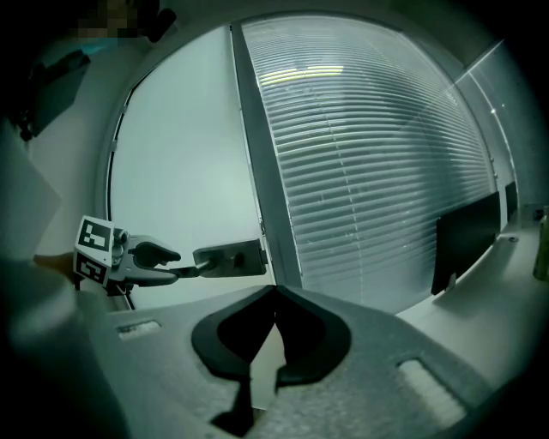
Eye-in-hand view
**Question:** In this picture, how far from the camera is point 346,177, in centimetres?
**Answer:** Approximately 27.1 centimetres.

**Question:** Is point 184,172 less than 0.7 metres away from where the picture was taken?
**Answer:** Yes.

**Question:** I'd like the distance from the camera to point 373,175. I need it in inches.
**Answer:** About 10.3 inches from the camera.

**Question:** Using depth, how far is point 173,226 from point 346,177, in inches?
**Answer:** Close to 19.8 inches.

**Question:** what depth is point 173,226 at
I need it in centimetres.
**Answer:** It's about 34.1 centimetres away.

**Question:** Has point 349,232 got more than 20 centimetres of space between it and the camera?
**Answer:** Yes.

